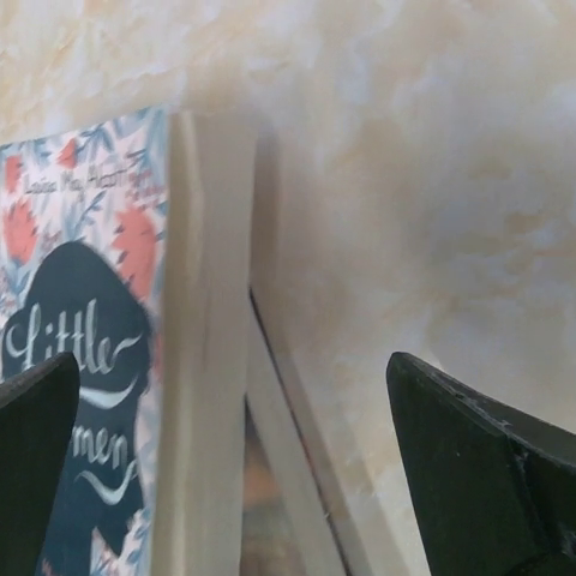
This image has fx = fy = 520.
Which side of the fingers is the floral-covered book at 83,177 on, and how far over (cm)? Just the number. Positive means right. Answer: -5.3
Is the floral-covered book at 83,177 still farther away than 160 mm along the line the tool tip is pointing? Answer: Nope
